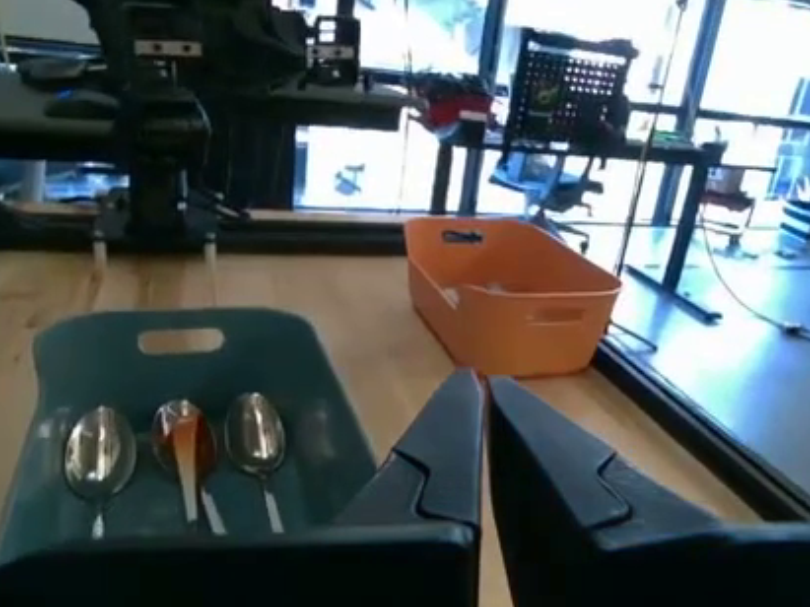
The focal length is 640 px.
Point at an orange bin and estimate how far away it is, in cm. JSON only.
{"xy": [513, 298], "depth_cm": 46.7}
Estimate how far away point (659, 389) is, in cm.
49.2
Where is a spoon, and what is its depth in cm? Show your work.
Pixel: (97, 446)
Edge pixels: (64, 455), (124, 484)
Span in pixels = √((124 − 64)² + (484 − 455)²) = 67 px
Actual span ≈ 3.5 cm
Distance from the camera = focal length × actual span ÷ span in pixels = 640 × 3.5 ÷ 67 = 33.4 cm
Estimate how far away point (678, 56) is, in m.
4.09
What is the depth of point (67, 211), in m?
0.71
